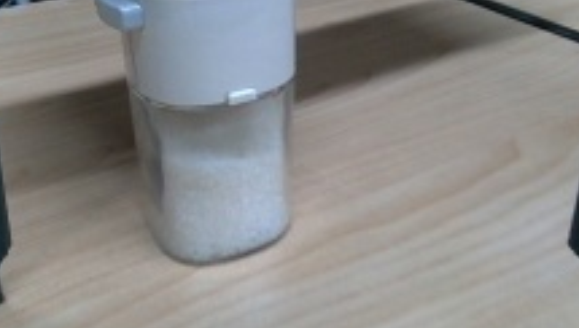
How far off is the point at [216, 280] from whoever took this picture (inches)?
10.0
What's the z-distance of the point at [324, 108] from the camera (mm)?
372
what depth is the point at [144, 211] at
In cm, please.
28.4
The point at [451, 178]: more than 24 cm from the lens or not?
yes
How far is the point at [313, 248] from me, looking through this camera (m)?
0.273
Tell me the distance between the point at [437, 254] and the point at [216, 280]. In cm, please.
9.9
